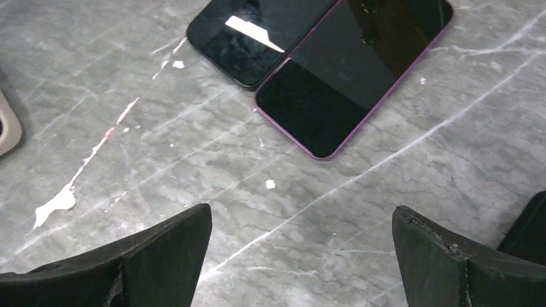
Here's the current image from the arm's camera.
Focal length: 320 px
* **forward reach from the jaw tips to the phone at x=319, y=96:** 3.9 in.
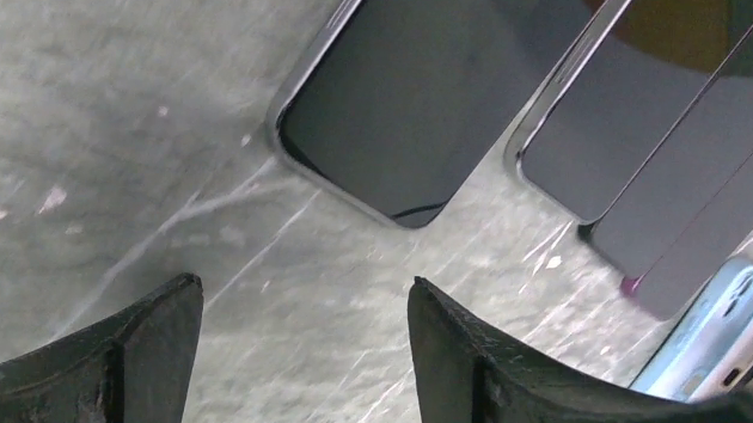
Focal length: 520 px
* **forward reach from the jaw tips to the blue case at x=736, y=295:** 4.4 in.
